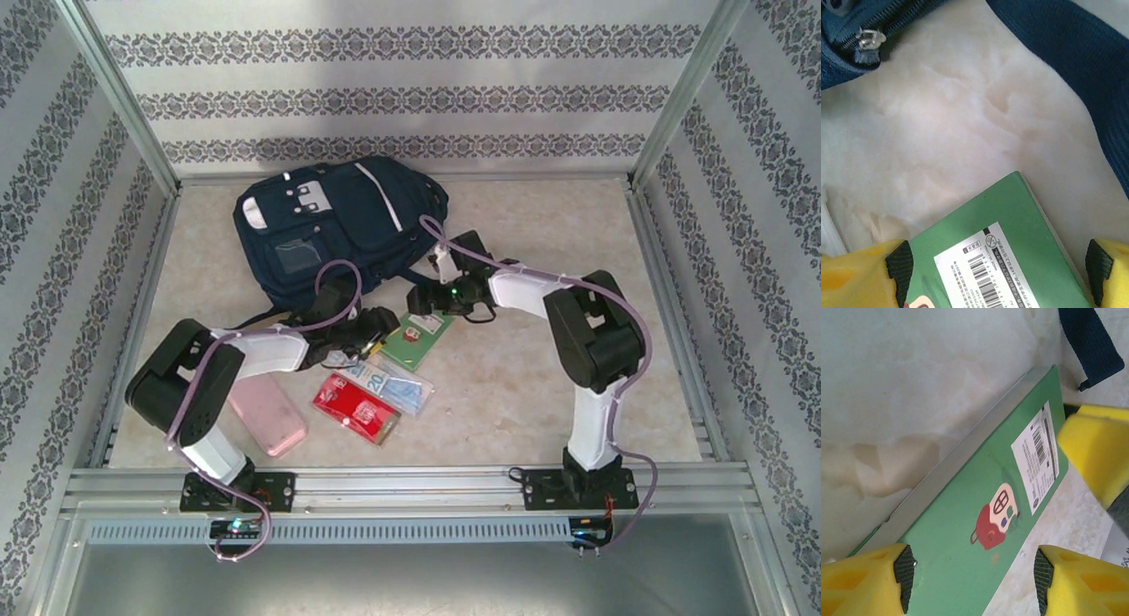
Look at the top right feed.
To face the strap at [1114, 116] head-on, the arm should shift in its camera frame up.
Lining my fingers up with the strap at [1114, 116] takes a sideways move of 3.5 cm to the right.
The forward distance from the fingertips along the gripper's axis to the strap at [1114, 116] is 0.5 cm.
